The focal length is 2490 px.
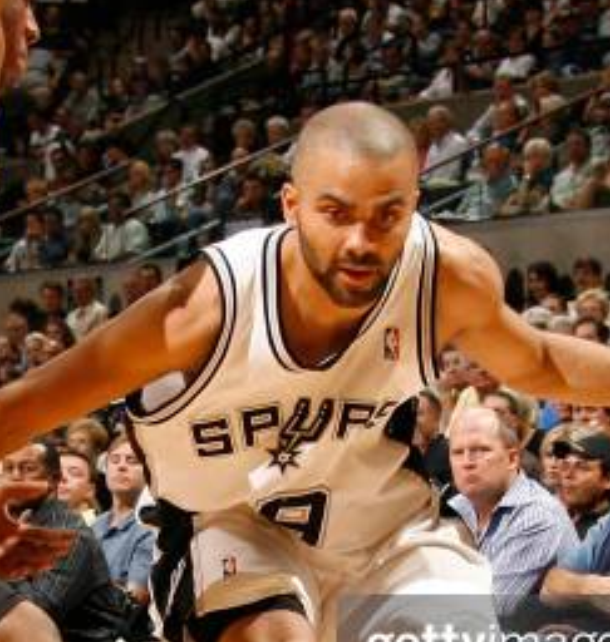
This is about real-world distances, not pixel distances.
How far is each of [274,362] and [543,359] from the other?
0.58 meters

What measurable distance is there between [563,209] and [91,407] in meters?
9.85

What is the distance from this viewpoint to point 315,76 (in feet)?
63.8

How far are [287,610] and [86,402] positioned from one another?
0.58 m

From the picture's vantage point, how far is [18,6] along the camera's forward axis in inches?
160

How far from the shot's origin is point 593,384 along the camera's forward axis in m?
4.86

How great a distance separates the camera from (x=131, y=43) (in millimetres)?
25318

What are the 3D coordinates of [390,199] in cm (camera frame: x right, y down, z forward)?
(15, -22, 449)

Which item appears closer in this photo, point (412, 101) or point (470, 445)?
point (470, 445)

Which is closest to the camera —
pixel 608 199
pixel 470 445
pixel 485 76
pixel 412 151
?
pixel 412 151

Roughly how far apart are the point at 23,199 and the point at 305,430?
15825mm

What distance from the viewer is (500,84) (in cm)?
1624

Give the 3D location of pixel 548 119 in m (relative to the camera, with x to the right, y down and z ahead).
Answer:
(1.43, -1.18, 14.68)

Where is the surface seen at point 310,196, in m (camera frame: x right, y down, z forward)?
(0.01, -0.23, 4.55)

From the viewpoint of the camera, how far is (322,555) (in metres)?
4.93

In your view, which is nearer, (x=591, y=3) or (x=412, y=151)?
(x=412, y=151)

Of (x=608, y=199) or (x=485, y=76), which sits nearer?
(x=608, y=199)

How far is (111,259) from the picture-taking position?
1708 centimetres

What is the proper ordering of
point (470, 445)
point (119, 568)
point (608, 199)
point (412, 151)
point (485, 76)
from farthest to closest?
point (485, 76), point (608, 199), point (119, 568), point (470, 445), point (412, 151)

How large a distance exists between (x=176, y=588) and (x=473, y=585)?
1.92 feet

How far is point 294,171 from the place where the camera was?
461cm

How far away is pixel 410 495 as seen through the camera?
4.94 m

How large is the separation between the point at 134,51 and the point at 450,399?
597 inches
